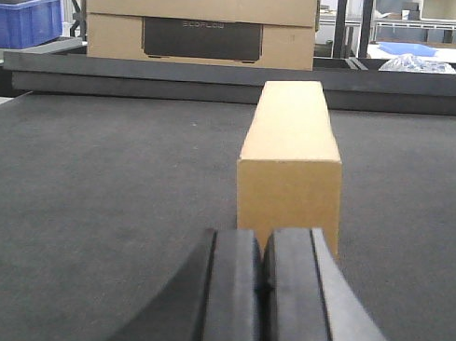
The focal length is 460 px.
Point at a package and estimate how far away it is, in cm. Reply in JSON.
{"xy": [288, 175], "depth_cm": 23.5}
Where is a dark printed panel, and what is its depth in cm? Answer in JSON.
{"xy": [201, 40], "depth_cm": 92.6}
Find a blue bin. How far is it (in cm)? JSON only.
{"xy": [19, 17], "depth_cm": 147.4}
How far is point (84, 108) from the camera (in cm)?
85.3
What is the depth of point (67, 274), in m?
0.378
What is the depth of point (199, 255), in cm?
10.2
